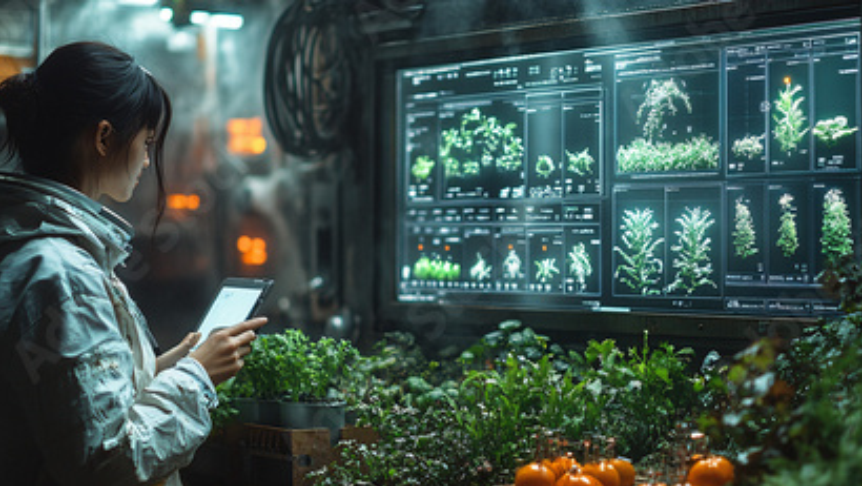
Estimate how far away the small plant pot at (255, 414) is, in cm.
377.0
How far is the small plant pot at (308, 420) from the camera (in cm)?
365.6
